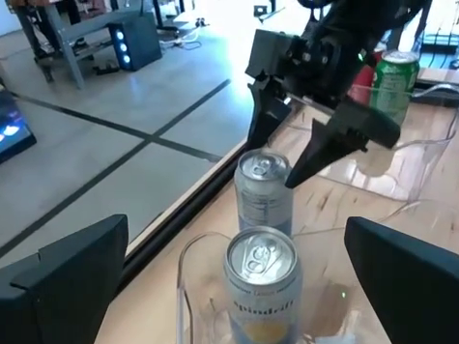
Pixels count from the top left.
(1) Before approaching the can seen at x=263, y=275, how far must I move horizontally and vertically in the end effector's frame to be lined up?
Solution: 2.9 cm right, 9.2 cm down
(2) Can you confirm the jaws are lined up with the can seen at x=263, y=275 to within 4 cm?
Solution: no
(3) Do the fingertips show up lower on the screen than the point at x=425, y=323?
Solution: no
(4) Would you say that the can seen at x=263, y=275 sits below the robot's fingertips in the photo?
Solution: yes
